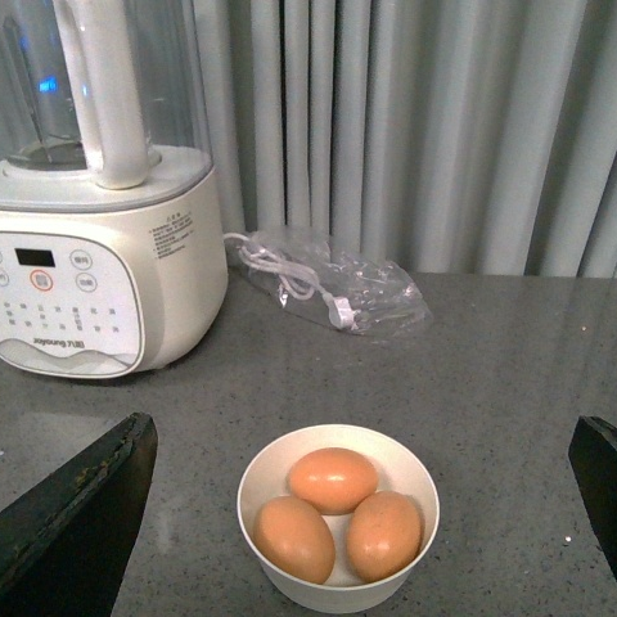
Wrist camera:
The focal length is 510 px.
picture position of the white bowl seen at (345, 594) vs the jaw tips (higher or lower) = lower
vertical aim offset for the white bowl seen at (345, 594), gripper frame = 18 cm down
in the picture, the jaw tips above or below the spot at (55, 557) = above
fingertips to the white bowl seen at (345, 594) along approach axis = 8 cm
